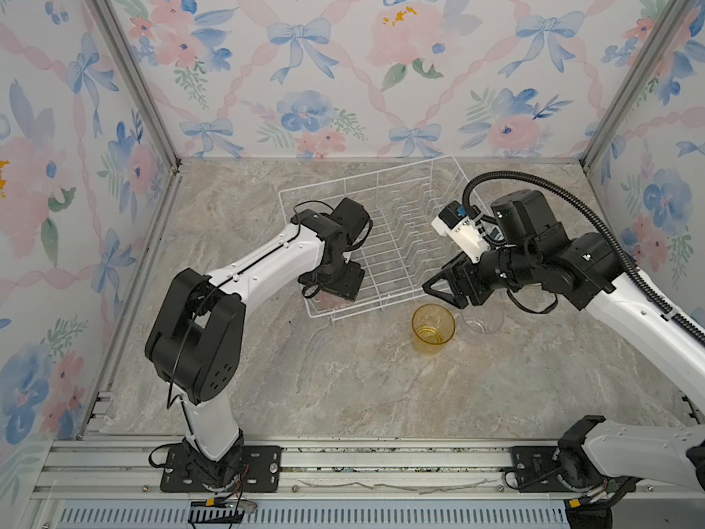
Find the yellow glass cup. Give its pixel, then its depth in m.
(433, 326), 0.912 m
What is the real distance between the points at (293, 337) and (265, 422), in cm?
16.7
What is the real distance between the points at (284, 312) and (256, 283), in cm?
44.3
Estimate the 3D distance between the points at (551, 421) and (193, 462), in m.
0.635
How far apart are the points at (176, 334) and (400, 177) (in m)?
0.802
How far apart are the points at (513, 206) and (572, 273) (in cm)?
11.0
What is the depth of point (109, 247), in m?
0.959
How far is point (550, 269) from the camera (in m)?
0.517
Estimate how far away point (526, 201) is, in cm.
55.0
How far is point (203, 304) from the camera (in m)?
0.470
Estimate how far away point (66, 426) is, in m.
0.819
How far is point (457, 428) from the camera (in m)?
0.803
